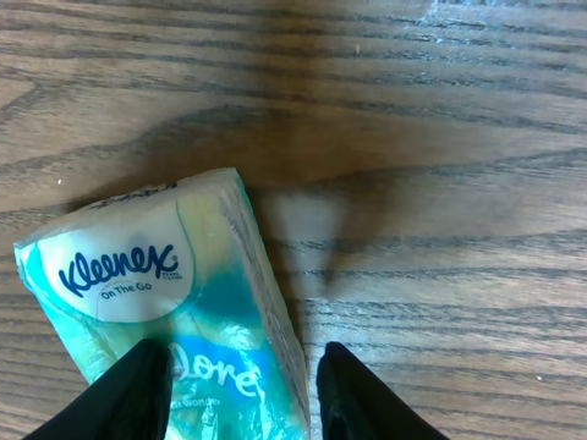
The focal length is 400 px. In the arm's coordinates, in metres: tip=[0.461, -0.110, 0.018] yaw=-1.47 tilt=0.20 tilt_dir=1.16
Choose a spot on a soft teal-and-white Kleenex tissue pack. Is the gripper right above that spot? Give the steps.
Soft teal-and-white Kleenex tissue pack: pixel (151, 281)
Going straight down, the gripper lands at: (232, 361)
Error right in the picture ≈ -0.016 m
Error up in the picture ≈ 0.024 m
Picture right, in the arm's axes = (cos(yaw), sin(yaw)) = (cos(-1.47), sin(-1.47)) = (0.101, -0.995)
Picture up, in the arm's axes = (-sin(yaw), cos(yaw)) = (0.995, 0.101)
Move = error right · picture right + error up · picture up = -0.016 · (0.101, -0.995) + 0.024 · (0.995, 0.101) = (0.022, 0.018) m
Target = tip + move = (0.461, -0.110) + (0.022, 0.018) = (0.483, -0.092) m
Length of the move = √(0.022² + 0.018²) = 0.028 m
Lined up (within 0.02 m)? 0.028 ≥ 0.02, so no
